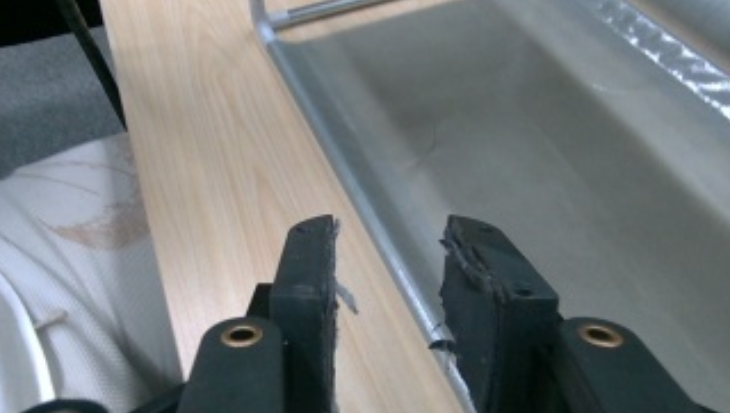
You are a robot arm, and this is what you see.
Estimate depth: point (46, 245). Reply in plain English. -> 308mm or so.
So which is further, point (144, 131) or point (53, 96)? Reply in plain English. -> Point (53, 96), by depth.
closest to cam between point (62, 5) and point (457, 21)? Reply in plain English. -> point (62, 5)
